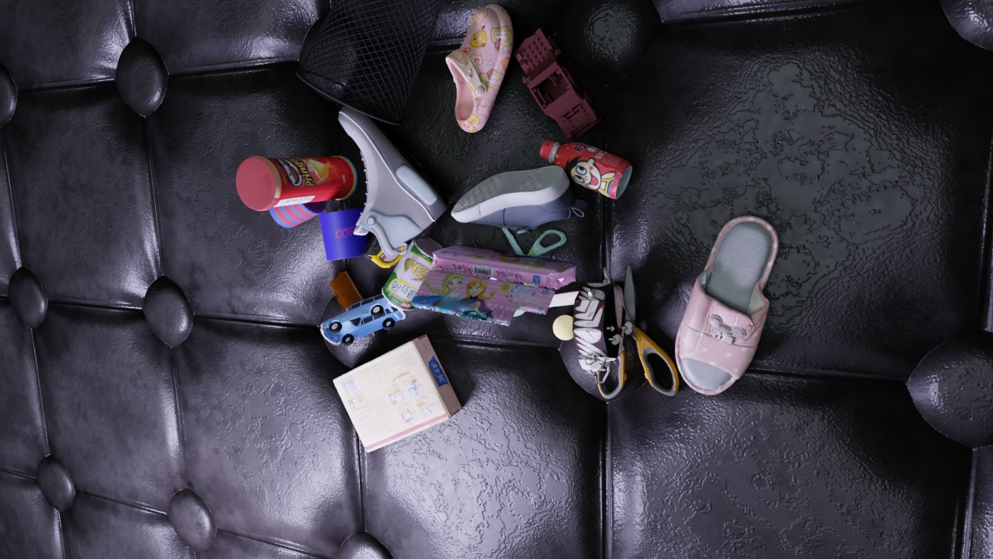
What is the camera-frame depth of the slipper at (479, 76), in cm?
110.3
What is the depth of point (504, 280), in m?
1.083
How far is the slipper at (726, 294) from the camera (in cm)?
102.5
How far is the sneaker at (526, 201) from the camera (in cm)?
112.5
